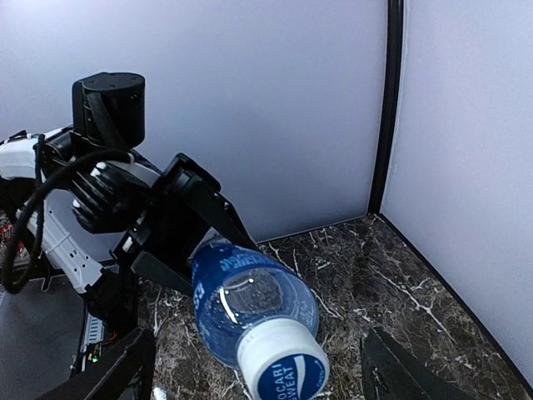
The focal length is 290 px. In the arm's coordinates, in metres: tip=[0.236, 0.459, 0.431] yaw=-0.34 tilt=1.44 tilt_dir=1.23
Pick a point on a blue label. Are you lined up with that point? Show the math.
Blue label: at (295, 378)
Where the gripper would land, going straight down: (259, 345)
Offset right in the picture ≈ 0.013 m
Offset up in the picture ≈ -0.012 m
Picture right, in the arm's axes = (cos(yaw), sin(yaw)) = (cos(-0.34), sin(-0.34)) = (0.943, -0.333)
Picture up, in the arm's axes = (-sin(yaw), cos(yaw)) = (0.333, 0.943)
Move = offset right × picture right + offset up × picture up = 0.013 × (0.943, -0.333) + (-0.012) × (0.333, 0.943) = (0.008, -0.016) m
Goal = tip + move = (0.236, 0.459) + (0.008, -0.016) = (0.244, 0.443) m
Length of the move = √(0.008² + (-0.016)²) = 0.018 m
Lined up (within 0.02 m)? 0.018 < 0.02, so yes
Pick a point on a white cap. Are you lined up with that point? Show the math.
White cap: at (284, 364)
Where the gripper would land, going straight down: (259, 345)
Offset right in the picture ≈ 0.009 m
Offset up in the picture ≈ -0.010 m
Picture right, in the arm's axes = (cos(yaw), sin(yaw)) = (cos(-0.34), sin(-0.34)) = (0.943, -0.333)
Picture up, in the arm's axes = (-sin(yaw), cos(yaw)) = (0.333, 0.943)
Move = offset right × picture right + offset up × picture up = 0.009 × (0.943, -0.333) + (-0.010) × (0.333, 0.943) = (0.005, -0.012) m
Goal = tip + move = (0.236, 0.459) + (0.005, -0.012) = (0.241, 0.447) m
Length of the move = √(0.005² + (-0.012)²) = 0.013 m
Lined up (within 0.02 m)? 0.013 < 0.02, so yes
